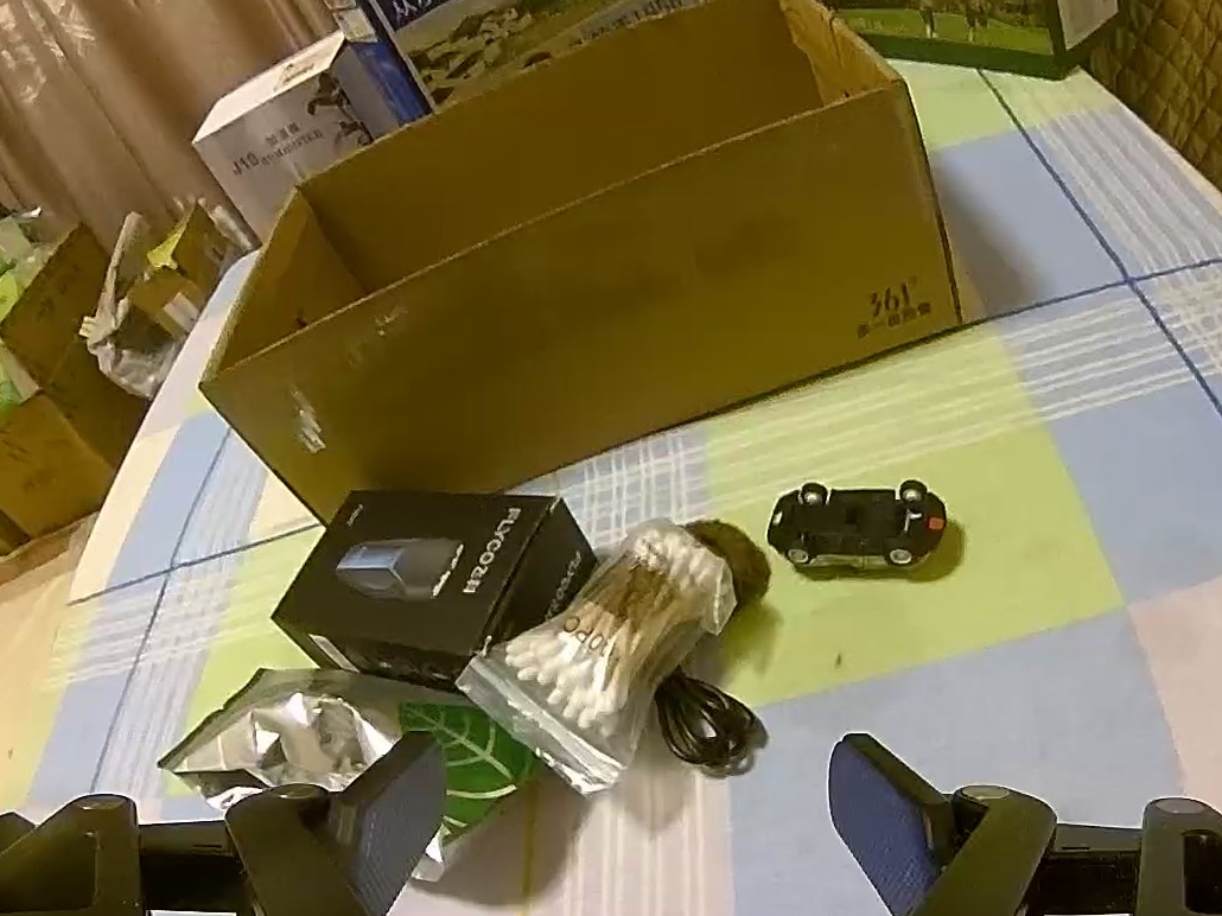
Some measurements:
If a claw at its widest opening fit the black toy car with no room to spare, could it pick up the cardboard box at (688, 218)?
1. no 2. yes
1. no
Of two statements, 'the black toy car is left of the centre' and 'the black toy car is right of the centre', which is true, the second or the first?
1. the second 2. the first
1. the second
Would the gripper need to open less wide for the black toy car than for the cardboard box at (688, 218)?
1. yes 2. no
1. yes
